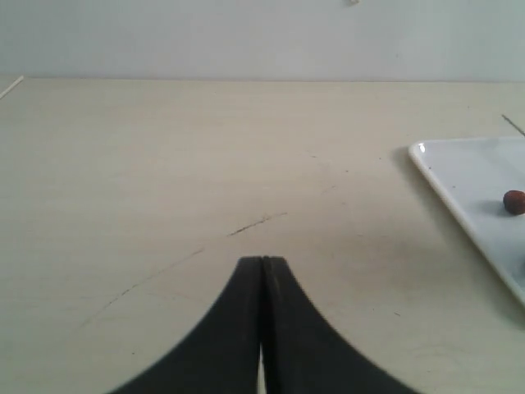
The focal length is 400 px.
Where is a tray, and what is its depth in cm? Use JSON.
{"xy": [459, 176], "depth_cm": 45.4}
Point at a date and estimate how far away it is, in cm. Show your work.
Pixel: (514, 203)
Endpoints: (513, 190), (513, 215)
Size in pixels = 215 - 190 = 25 px
True size ≈ 2.5 cm
Distance from the camera = focal length × true size / size in pixels = 400 × 2.5 / 25 = 40.0 cm
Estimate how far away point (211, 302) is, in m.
0.311
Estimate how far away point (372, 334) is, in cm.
29.2
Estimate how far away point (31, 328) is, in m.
0.290
